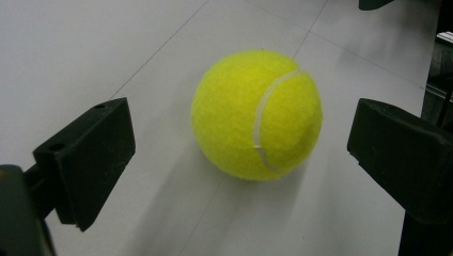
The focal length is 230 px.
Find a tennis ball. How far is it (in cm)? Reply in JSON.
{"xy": [256, 113], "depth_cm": 9.3}
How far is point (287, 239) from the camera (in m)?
0.130
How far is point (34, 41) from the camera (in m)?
0.166
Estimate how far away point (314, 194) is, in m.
0.144
